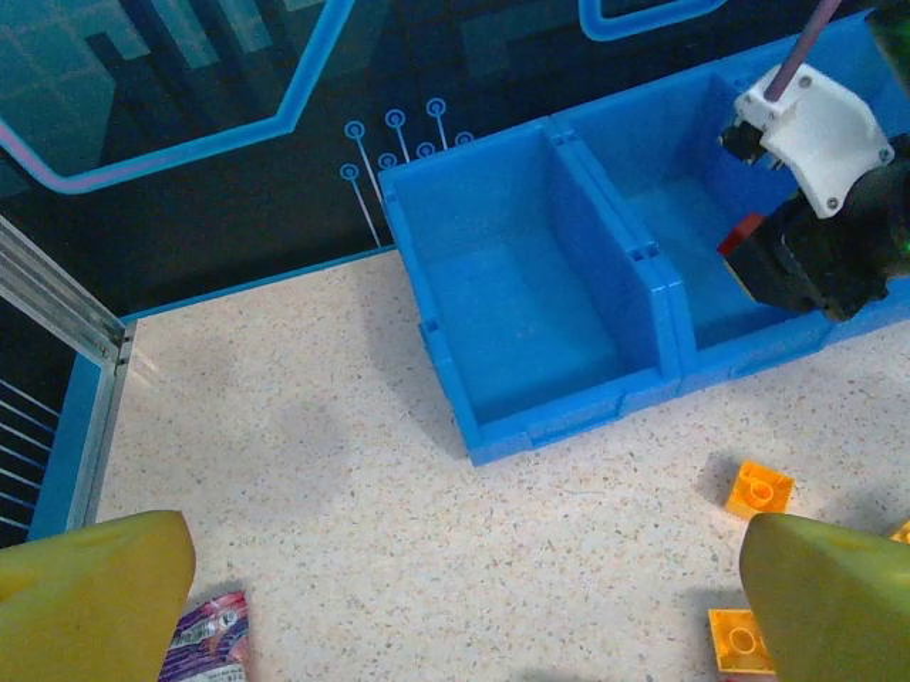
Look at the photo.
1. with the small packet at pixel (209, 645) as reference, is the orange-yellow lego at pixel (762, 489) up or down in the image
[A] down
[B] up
B
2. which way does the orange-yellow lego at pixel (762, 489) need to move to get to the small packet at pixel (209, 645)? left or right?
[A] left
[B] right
A
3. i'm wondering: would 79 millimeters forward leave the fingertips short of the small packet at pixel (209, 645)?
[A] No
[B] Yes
B
